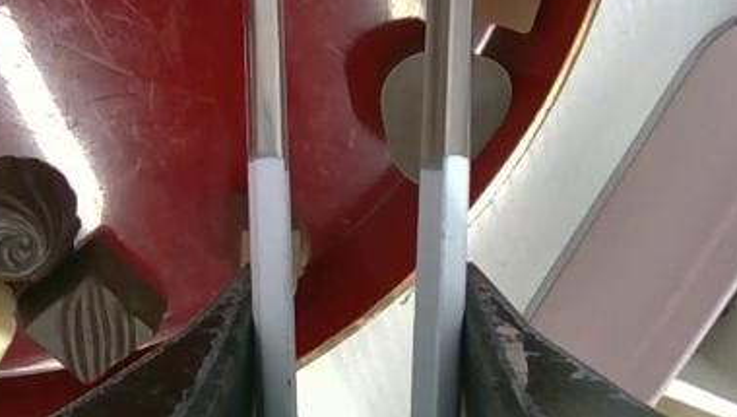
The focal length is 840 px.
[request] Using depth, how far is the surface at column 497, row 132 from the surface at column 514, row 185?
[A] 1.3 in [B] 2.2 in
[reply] A
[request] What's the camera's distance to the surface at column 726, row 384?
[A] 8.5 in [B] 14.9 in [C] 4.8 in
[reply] A
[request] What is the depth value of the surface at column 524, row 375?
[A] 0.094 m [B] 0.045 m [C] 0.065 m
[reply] A
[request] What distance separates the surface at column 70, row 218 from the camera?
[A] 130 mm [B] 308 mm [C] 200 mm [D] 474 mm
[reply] C
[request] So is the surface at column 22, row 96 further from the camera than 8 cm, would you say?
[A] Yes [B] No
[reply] A
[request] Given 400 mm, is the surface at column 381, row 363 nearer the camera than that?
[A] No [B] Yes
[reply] B
